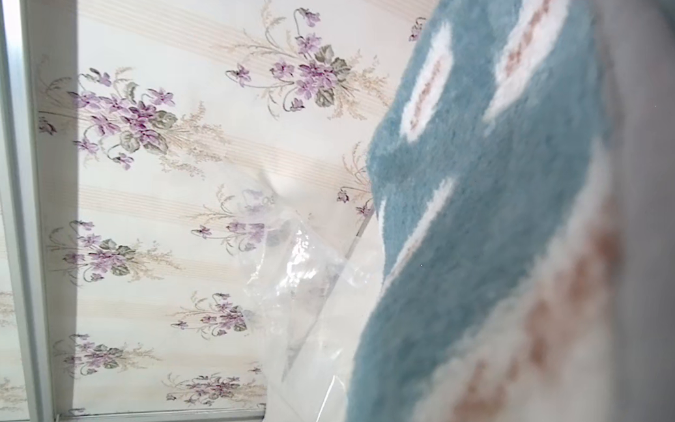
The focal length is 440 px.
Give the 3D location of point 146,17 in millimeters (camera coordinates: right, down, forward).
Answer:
(-174, -169, 448)

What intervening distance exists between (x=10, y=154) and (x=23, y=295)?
210mm

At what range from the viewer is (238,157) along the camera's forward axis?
55.9 cm

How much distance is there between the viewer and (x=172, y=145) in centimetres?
53.9

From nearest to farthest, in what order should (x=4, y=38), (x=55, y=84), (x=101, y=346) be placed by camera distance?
1. (x=4, y=38)
2. (x=55, y=84)
3. (x=101, y=346)

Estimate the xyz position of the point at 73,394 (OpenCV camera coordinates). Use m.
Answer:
(-0.451, 0.303, 0.831)

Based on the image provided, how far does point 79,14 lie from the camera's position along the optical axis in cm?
44.2

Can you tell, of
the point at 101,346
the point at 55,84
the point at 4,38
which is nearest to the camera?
the point at 4,38

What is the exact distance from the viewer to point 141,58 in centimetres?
47.3

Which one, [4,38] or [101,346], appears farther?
[101,346]

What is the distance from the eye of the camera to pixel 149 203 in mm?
589

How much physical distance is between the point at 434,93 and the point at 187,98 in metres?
0.360

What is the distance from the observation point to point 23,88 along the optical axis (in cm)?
43.8

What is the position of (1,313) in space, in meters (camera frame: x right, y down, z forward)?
(-0.458, 0.135, 0.679)

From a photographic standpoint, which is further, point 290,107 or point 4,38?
point 290,107

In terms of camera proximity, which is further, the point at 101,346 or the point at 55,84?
the point at 101,346

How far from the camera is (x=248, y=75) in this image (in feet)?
1.621

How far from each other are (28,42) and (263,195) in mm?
272

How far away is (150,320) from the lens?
0.737 meters

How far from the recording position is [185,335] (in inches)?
30.59

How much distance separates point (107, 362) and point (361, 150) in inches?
22.05

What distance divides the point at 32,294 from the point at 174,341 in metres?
0.232

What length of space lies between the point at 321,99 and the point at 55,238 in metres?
0.377
